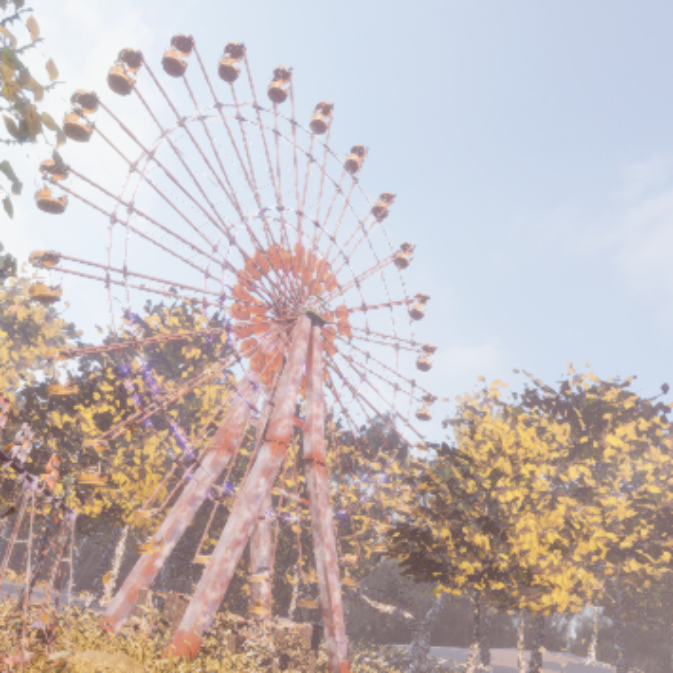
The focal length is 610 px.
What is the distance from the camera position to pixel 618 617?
71.6 m

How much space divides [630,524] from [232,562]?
112 feet

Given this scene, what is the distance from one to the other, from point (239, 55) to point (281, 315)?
67.4ft

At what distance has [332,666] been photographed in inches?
1591

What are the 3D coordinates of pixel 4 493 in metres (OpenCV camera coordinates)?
(-24.82, 11.84, 42.61)

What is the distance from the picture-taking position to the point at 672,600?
228 ft

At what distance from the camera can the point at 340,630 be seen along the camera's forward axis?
134ft

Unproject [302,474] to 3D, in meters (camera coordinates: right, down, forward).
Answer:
(-4.29, 17.34, 72.47)

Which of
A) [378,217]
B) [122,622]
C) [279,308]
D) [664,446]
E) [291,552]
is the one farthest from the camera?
[664,446]

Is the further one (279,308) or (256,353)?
(279,308)

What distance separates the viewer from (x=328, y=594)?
41.6 meters

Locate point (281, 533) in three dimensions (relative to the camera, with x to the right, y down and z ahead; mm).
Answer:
(-6832, 24500, 71256)

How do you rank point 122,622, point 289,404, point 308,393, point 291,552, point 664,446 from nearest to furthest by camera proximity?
point 122,622, point 289,404, point 308,393, point 291,552, point 664,446

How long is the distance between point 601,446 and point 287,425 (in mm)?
30215

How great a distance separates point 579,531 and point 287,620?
22.6 m

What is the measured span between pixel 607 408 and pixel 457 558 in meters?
25.2

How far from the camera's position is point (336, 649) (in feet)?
133

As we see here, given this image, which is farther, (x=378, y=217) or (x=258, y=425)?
(x=378, y=217)

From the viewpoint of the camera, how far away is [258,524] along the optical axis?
44361 millimetres

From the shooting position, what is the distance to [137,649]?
2533 cm

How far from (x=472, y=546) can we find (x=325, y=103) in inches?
1634

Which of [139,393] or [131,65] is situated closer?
[131,65]

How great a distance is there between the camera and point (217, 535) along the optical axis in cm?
7106
